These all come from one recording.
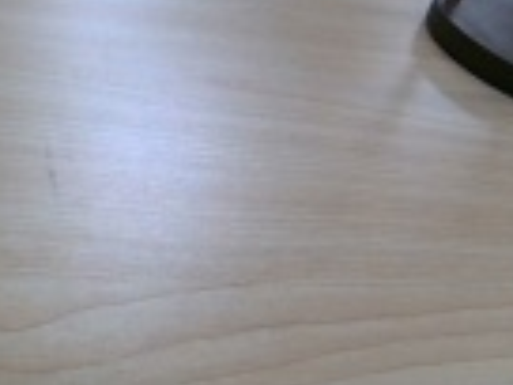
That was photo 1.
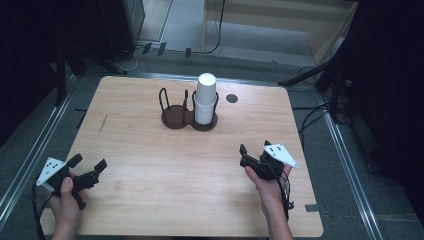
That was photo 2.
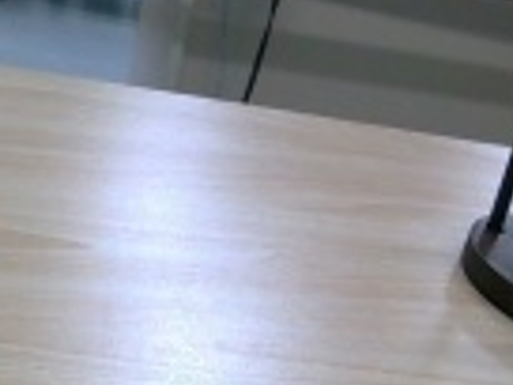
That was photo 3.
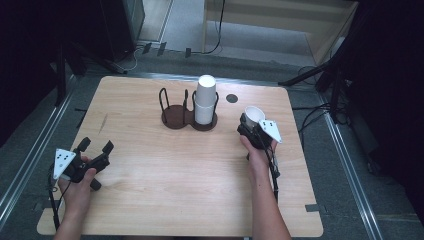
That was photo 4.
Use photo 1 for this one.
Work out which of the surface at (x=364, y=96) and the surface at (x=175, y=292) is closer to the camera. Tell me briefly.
The surface at (x=175, y=292) is closer to the camera.
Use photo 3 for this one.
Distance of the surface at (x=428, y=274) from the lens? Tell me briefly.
The depth is 322 mm.
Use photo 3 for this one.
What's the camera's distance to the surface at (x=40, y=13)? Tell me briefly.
Close to 3253 mm.
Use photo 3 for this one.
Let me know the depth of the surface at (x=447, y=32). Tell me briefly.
Depth: 1646 mm.
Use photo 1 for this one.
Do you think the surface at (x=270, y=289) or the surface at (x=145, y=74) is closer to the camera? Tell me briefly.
The surface at (x=270, y=289), by the look of it.
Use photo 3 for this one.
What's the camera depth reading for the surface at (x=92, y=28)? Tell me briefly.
It's about 3238 mm away.
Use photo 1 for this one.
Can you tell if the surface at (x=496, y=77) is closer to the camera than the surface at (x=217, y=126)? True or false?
False.
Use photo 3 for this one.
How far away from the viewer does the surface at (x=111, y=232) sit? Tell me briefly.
Roughly 285 mm from the viewpoint.
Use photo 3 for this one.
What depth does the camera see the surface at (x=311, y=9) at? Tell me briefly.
Roughly 1569 mm.
